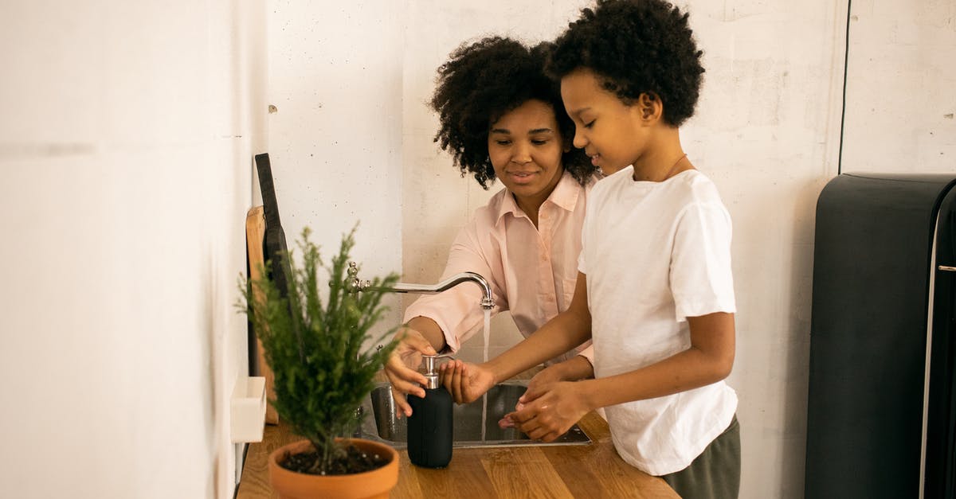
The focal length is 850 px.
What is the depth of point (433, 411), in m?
1.273
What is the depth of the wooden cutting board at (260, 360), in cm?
127.5
